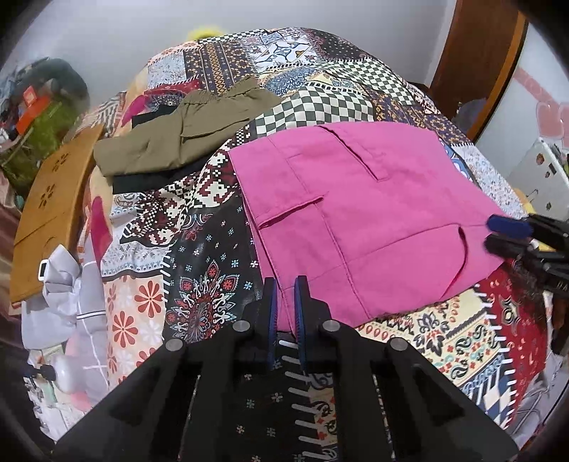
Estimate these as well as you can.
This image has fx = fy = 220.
[request] what depth is the surface at (326, 307) at
Measure in cm.
[reply] 9.1 cm
[request] Judge whether the surface at (291, 228) lies more than 6.7 cm away from the camera. True or false?
[reply] True
[request] Estimate the camera's range to the surface at (314, 184). Measure in cm.
[reply] 15.7 cm
